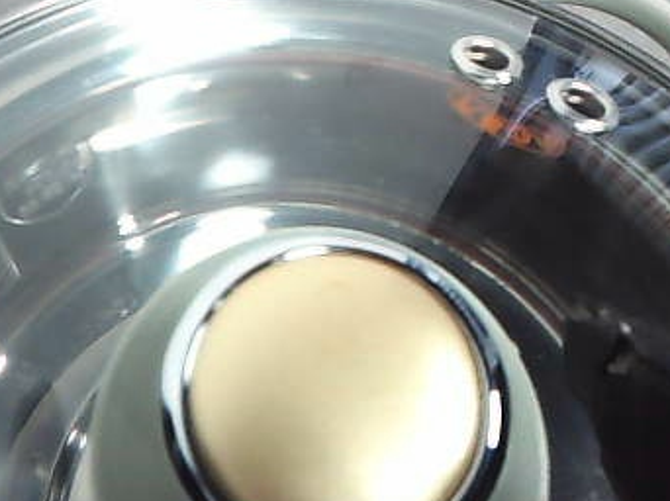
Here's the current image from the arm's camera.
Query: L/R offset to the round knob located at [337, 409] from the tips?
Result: 8 mm to the right.
